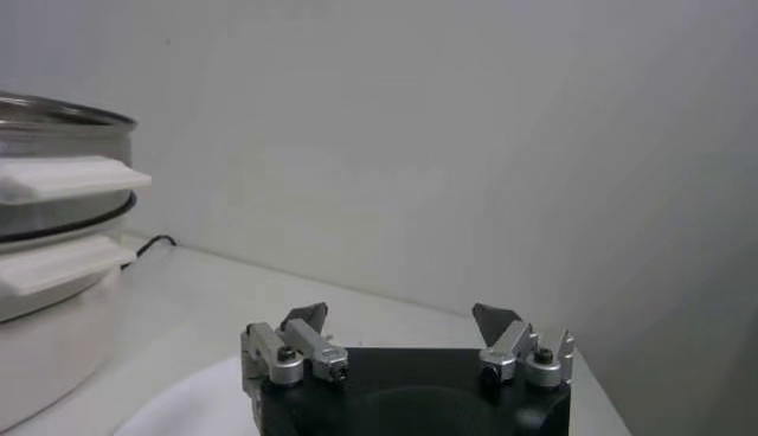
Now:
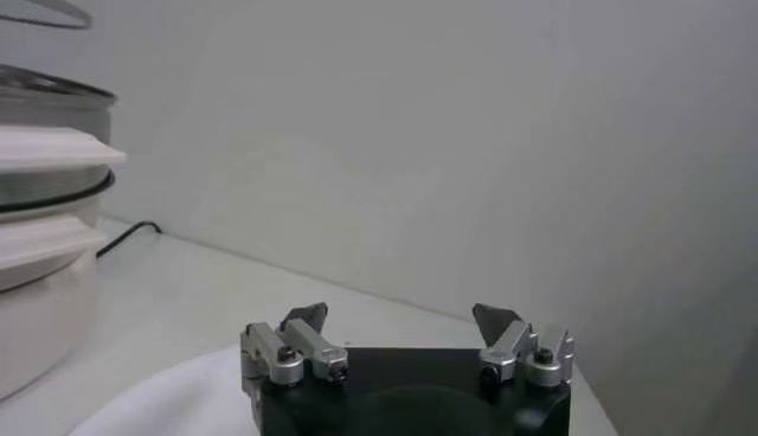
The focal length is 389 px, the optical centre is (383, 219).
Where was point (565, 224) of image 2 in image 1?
[565, 222]
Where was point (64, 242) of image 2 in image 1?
[99, 260]
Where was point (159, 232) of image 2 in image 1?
[174, 245]
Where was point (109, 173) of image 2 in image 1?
[131, 193]
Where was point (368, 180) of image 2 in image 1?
[373, 187]
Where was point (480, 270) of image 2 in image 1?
[484, 270]
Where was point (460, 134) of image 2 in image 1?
[459, 139]
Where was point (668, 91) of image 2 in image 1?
[659, 91]
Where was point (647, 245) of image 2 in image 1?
[646, 240]
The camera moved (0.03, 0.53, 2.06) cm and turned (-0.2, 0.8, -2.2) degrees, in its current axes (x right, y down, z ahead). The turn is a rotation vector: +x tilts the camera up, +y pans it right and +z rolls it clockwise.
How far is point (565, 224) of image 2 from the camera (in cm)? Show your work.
In image 1: (565, 222)
Lens distortion: small
With the camera's turn undone = (565, 222) rotated by (0.2, -0.8, 2.2) degrees = (558, 227)
Parallax in x = 558 - 565 = -7 px, too small to triangulate
Depth ~ 52.3 cm
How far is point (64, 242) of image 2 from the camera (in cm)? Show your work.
In image 1: (99, 260)
Lens distortion: small
With the camera's turn undone = (99, 260) rotated by (0.2, -0.8, 2.2) degrees = (89, 248)
Parallax in x = 89 - 64 = 25 px
Pixels from centre = 89 - 383 = -294 px
Depth = (focal length * move right - pixels from centre * move ahead) / parallax = (389 * 0.03 - (-294) * 2.06) / 25 = (11.67 - (-605.64)) / 25 = 617.31 / 25 = 24.7 cm
